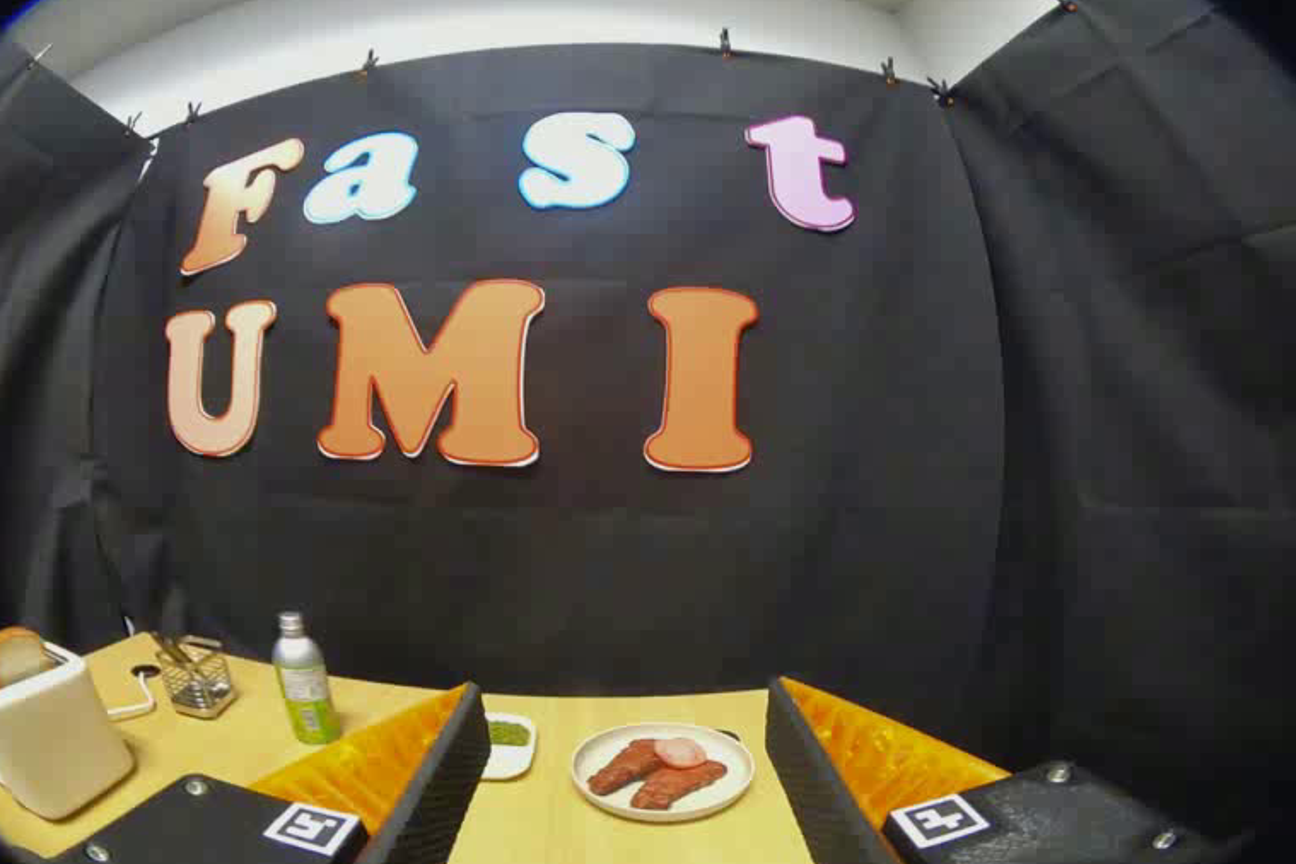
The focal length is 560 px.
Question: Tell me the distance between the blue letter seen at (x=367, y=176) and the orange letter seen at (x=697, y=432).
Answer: 773mm

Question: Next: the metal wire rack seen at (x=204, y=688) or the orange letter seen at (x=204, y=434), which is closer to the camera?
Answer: The metal wire rack

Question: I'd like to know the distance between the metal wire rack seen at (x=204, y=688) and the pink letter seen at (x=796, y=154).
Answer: 1303mm

